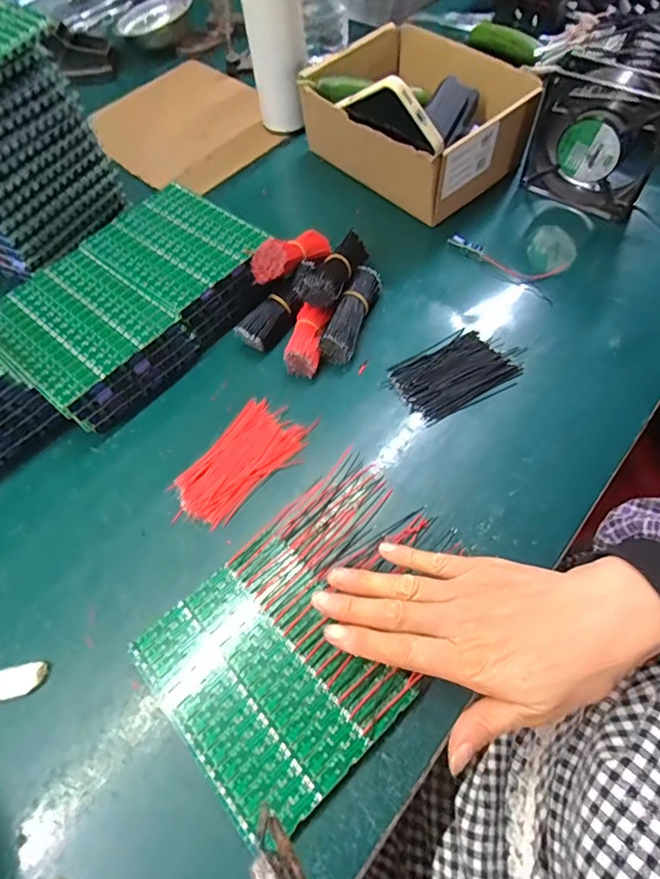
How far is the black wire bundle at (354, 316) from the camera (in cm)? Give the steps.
Edge pixels: (371, 268), (329, 364)
True size ~ 10.0 cm
Size in the image = sqrt((371 - 329)**2 + (364 - 268)**2) = 105 px
Focal length ~ 490 px
Distance = focal length * true size / size in the image = 490 * 10.0 / 105 = 46.7 cm
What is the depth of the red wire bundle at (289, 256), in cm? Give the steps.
Edge pixels: (251, 273), (327, 238)
True size ~ 8.2 cm
Size in the image = sqrt((327 - 251)**2 + (273 - 238)**2) = 84 px
Distance = focal length * true size / size in the image = 490 * 8.2 / 84 = 47.8 cm
